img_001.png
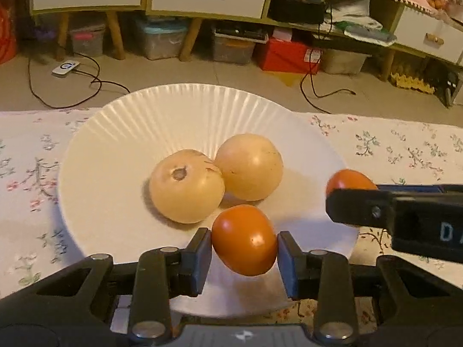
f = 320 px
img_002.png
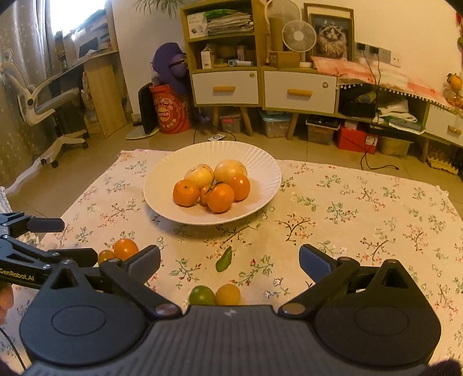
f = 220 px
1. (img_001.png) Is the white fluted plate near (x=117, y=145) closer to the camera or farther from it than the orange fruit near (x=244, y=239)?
Farther.
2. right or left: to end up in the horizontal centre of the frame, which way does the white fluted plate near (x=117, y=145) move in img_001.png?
Right.
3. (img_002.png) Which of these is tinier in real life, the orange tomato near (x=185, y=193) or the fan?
The orange tomato.
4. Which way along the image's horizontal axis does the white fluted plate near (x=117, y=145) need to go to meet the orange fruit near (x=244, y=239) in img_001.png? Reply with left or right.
Right.
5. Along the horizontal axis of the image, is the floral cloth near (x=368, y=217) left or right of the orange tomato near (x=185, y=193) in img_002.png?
Right.
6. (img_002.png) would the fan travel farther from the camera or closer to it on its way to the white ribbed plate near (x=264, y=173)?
Closer.
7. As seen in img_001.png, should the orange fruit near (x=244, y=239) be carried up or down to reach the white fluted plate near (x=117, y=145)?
Up.
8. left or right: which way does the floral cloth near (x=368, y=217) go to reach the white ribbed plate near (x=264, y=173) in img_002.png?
Left.
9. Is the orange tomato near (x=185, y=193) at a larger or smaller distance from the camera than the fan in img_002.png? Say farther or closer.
Closer.
